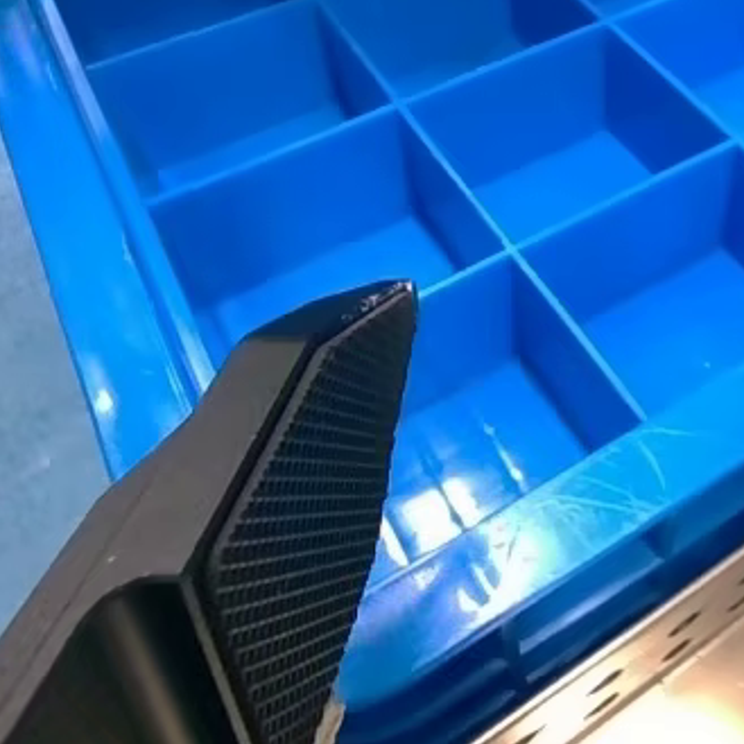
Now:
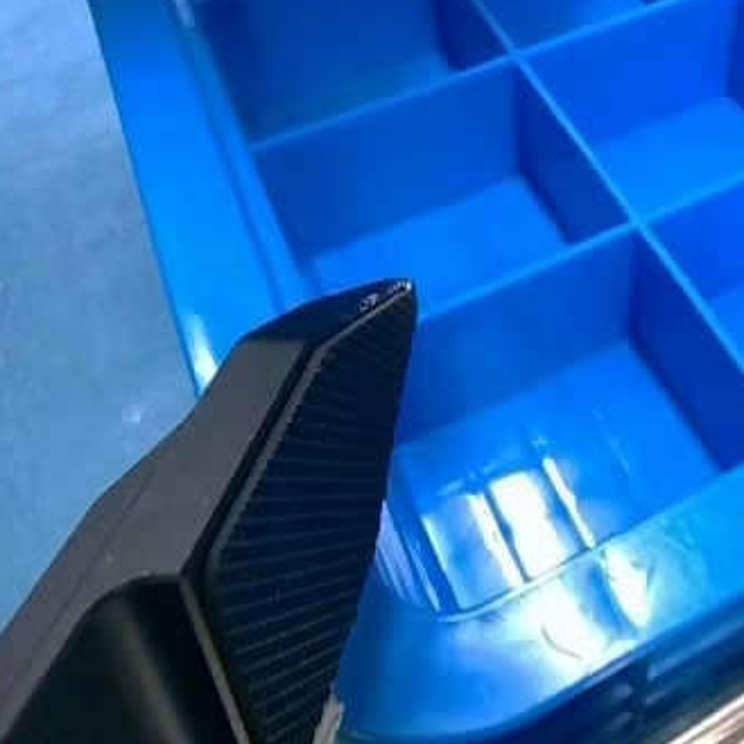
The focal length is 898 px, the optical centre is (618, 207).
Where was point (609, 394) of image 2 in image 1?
[498, 407]
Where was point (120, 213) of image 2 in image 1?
[33, 268]
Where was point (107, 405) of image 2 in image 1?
[23, 451]
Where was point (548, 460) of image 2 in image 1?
[440, 470]
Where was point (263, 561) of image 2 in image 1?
on the gripper
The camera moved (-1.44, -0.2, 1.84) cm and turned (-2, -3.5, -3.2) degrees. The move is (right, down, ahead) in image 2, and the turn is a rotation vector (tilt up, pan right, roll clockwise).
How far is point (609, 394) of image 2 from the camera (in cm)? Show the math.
In image 1: (498, 407)
Lens distortion: small
Without the rotation = (498, 407) rotated by (2, 3.5, 3.2) degrees = (544, 368)
Parallax in x = 544 - 609 = -65 px
Pixels from centre = 544 - 618 = -74 px
Depth = (focal length · move right - pixels from centre · move ahead) / parallax = (898 · (-1.44) - (-74) · 1.84) / (-65) = (-1293.12 - (-136.16)) / (-65) = -1156.96 / (-65) = 17.8 cm
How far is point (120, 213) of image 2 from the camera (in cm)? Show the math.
In image 1: (33, 268)
Lens distortion: too large to triangulate
Depth ≈ 21.8 cm
